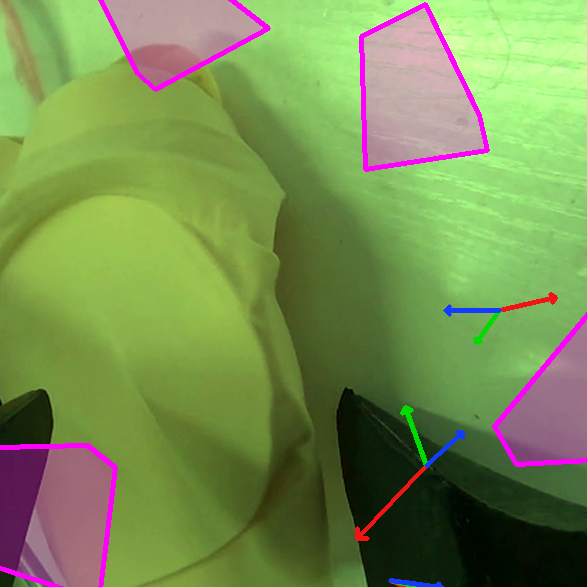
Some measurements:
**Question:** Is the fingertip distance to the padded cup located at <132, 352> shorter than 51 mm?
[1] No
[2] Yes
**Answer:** [2]

